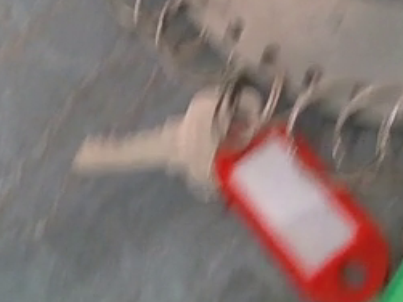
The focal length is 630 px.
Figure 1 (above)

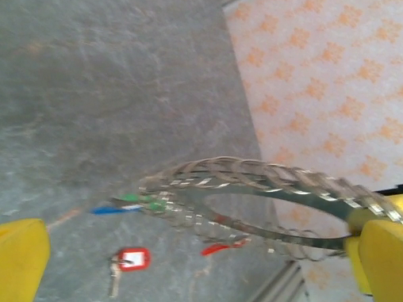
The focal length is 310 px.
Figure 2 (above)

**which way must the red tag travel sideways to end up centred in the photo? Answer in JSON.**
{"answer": "right"}

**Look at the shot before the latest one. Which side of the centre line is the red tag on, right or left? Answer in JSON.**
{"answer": "right"}

